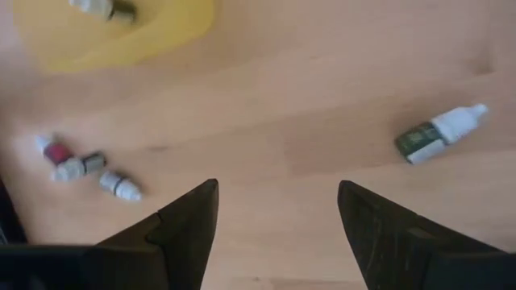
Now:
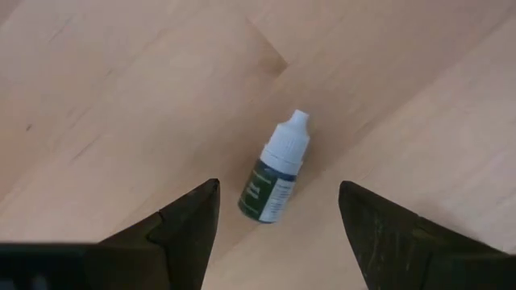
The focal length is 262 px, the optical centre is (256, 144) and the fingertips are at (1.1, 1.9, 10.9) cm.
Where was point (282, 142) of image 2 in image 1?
[457, 119]
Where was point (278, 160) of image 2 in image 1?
[446, 128]
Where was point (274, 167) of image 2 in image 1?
[440, 131]
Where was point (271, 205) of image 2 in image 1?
[421, 152]
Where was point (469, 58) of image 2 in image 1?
out of view
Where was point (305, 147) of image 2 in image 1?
[470, 129]
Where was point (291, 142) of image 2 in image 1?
[463, 122]
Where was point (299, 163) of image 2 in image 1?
[459, 137]
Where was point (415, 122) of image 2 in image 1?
out of view
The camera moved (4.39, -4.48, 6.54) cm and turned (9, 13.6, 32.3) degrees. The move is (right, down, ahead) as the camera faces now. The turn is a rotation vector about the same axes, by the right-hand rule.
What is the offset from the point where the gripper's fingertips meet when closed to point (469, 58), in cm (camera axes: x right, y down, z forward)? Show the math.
In image 1: out of view, so can't triangulate
Depth ~ 11.8 cm
Right of the camera = (x - centre x) * depth / focal length = (469 - 256) * 11.8 / 262 = 9.6 cm
Down from the camera = (y - centre y) * depth / focal length = (58 - 144) * 11.8 / 262 = -3.9 cm
Offset = (right, down, depth) - fingertips = (9.6, -3.9, 11.8) - (1.1, 1.9, 10.9) = (8.5, -5.8, 0.9) cm
Between the fingers? no
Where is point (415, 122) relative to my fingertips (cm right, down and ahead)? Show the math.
In image 1: out of view, so can't triangulate
Depth ~ 12.3 cm
Right of the camera = (x - centre x) * depth / focal length = (415 - 256) * 12.3 / 262 = 7.5 cm
Down from the camera = (y - centre y) * depth / focal length = (122 - 144) * 12.3 / 262 = -1.0 cm
Offset = (right, down, depth) - fingertips = (7.5, -1.0, 12.3) - (1.1, 1.9, 10.9) = (6.4, -2.9, 1.4) cm
Between the fingers? no
